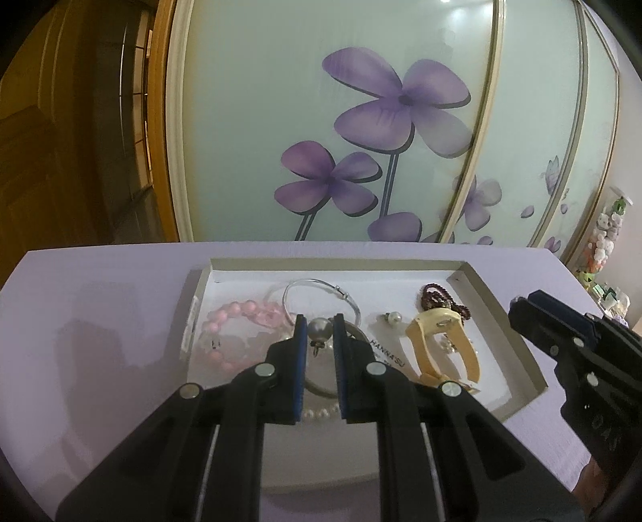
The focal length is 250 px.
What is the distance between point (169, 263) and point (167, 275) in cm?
2.0

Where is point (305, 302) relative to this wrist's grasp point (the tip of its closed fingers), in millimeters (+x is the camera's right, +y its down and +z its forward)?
(-13, 2, 90)

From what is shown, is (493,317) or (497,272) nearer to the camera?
(493,317)

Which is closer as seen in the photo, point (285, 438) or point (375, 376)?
point (375, 376)

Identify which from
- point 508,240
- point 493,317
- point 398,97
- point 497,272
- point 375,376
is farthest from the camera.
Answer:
point 508,240

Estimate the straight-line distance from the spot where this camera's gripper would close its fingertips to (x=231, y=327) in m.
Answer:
0.093

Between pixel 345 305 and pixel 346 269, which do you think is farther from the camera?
pixel 346 269

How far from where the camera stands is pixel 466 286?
0.865 feet

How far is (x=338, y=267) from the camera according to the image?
9.76 inches

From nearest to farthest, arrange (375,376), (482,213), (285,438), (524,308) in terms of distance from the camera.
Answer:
1. (375,376)
2. (524,308)
3. (285,438)
4. (482,213)

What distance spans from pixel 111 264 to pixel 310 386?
269 mm

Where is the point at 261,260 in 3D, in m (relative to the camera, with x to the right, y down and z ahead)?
(-0.056, -0.001, 0.230)

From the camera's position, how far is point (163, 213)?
1.746 ft

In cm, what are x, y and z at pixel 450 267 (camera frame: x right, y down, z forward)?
(16.1, 0.7, 27.4)

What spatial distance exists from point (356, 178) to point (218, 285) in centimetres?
50.1

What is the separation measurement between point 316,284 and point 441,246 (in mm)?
225

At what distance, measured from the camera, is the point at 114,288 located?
0.641 ft

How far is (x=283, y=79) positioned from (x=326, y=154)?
0.702 ft

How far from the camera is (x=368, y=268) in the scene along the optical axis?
0.255m

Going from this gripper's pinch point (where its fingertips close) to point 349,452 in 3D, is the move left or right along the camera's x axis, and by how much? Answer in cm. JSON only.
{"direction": "right", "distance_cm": 1.9}

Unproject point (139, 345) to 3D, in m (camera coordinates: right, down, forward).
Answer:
(-0.152, 0.070, 0.157)

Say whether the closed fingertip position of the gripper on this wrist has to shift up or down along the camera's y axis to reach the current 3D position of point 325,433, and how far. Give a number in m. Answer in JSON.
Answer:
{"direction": "down", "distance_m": 0.078}

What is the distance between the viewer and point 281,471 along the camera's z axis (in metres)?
0.109

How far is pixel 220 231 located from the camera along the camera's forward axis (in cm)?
63.6

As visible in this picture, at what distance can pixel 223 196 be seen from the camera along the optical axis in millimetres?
576

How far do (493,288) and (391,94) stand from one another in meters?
0.488

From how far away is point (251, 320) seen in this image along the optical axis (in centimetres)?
19.6
